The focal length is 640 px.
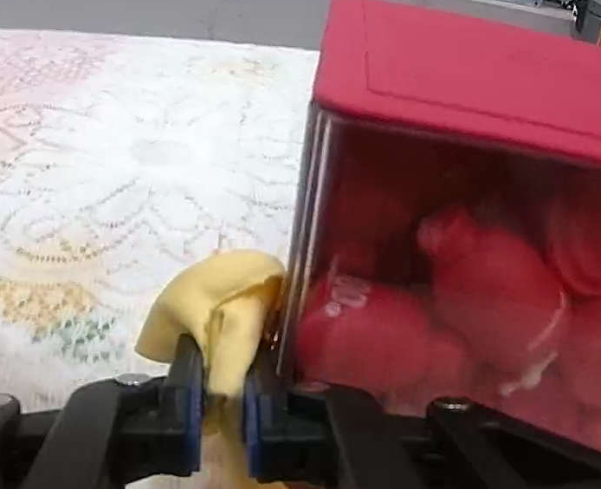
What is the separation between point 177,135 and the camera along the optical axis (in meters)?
0.34

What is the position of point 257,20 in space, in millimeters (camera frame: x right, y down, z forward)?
(-101, -559, 1563)

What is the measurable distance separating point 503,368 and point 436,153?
0.05 meters

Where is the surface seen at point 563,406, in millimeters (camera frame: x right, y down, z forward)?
(60, 37, 137)

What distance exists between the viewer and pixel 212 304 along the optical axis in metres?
0.12

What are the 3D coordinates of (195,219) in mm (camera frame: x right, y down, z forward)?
(-44, -10, 273)

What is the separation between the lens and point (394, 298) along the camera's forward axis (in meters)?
0.13

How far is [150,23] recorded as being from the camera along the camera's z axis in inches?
61.39

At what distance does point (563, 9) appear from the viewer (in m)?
1.60

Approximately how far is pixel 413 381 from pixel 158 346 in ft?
0.17

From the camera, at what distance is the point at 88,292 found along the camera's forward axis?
22.2 centimetres

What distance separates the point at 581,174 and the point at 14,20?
1.73 m

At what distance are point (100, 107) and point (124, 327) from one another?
19.7cm

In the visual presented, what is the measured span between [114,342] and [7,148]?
6.08 inches

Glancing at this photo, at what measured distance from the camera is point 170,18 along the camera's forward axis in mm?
1554

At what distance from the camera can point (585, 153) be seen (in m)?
0.10

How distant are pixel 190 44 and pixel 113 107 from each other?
5.77 inches

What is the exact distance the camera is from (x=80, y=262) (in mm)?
236
